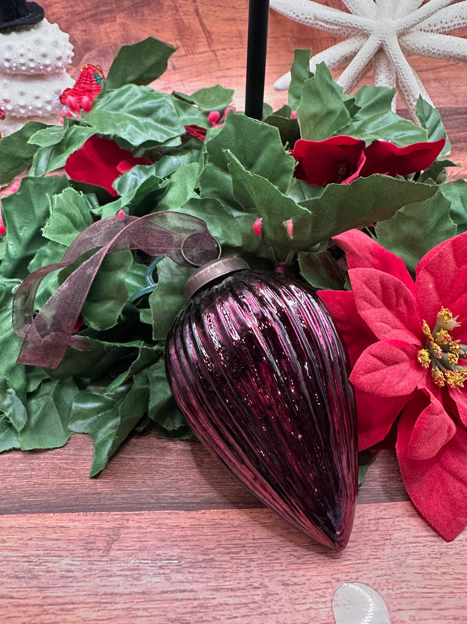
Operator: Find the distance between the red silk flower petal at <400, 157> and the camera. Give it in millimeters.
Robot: around 428 mm
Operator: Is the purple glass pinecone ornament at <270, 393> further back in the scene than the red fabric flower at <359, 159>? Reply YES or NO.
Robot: NO
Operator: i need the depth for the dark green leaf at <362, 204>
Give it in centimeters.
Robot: around 37.3 cm
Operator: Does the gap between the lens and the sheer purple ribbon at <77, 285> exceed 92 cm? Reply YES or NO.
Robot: NO
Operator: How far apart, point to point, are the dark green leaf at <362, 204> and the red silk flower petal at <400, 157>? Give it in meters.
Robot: around 0.068 m
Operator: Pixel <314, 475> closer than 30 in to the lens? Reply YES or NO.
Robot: YES
